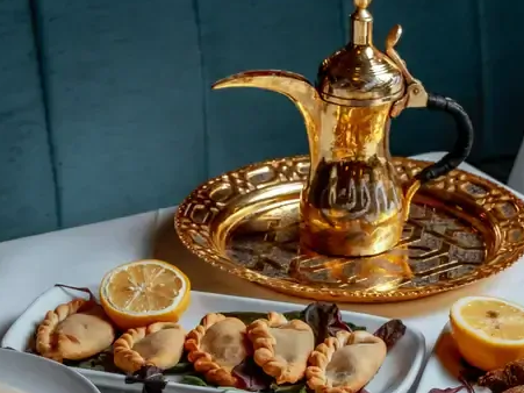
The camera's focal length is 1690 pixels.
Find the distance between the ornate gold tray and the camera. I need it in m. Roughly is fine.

Roughly 1.4 m.

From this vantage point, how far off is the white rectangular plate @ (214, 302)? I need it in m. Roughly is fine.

Roughly 1.3 m.

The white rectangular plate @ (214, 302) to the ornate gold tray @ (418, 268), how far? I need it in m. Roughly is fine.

Roughly 0.2 m.

